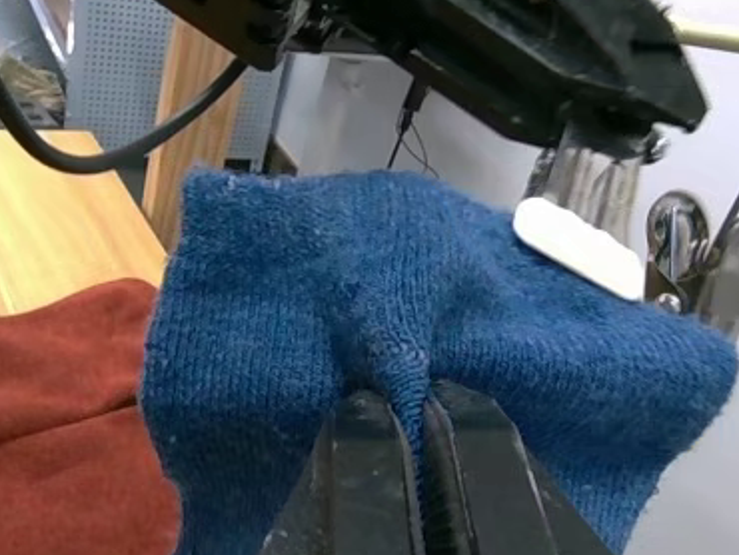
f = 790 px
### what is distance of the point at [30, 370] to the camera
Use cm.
34.0

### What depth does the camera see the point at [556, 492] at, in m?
0.074

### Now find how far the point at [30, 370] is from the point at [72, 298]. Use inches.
2.3

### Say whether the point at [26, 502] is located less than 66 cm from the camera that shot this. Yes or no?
yes

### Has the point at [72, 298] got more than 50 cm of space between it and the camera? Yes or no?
no

